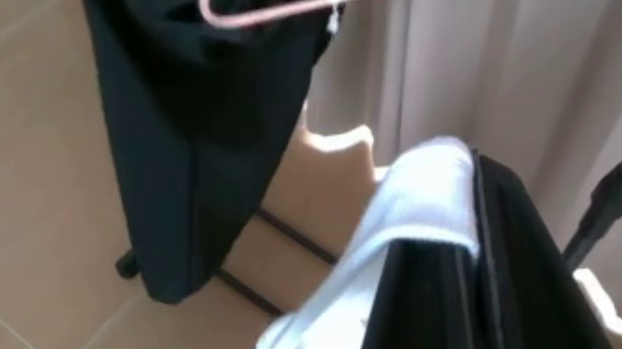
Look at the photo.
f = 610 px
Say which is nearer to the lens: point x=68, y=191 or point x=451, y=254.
point x=451, y=254

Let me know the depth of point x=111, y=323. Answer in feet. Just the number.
4.0

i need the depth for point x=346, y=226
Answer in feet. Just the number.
4.2

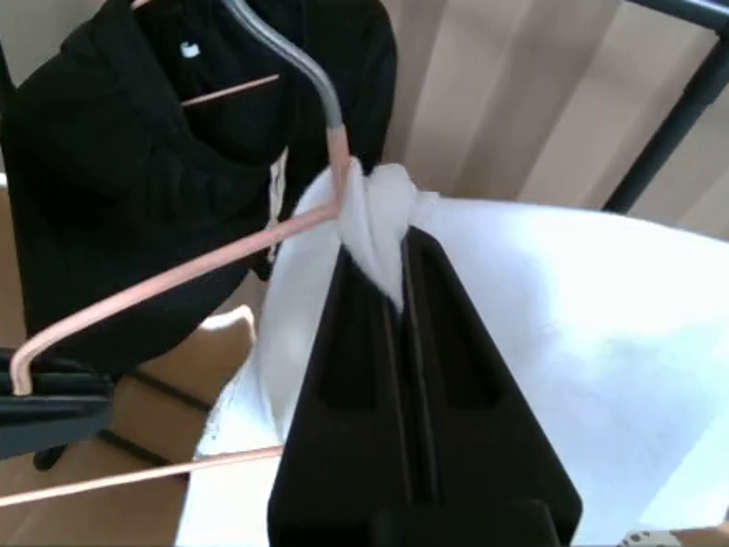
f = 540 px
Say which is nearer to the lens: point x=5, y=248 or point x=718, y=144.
point x=718, y=144

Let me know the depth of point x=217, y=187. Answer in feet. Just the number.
2.1

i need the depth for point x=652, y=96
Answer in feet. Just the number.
2.4

